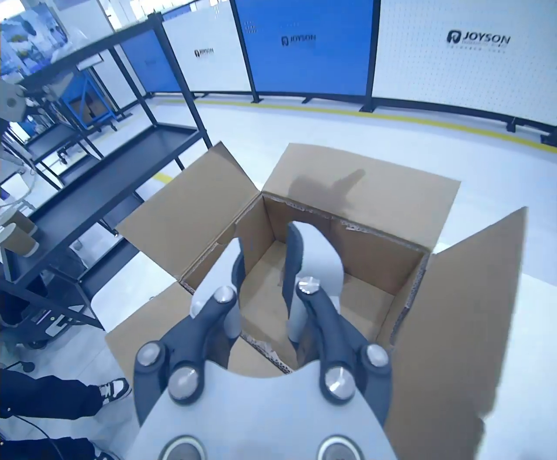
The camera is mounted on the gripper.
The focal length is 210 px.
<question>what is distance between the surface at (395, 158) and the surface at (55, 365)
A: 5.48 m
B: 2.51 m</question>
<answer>B: 2.51 m</answer>
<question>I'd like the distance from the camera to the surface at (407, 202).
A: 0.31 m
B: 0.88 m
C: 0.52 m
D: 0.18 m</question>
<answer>A: 0.31 m</answer>
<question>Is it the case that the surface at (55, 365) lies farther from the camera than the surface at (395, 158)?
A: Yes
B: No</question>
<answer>B: No</answer>
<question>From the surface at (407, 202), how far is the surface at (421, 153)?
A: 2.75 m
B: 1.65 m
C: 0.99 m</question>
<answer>B: 1.65 m</answer>
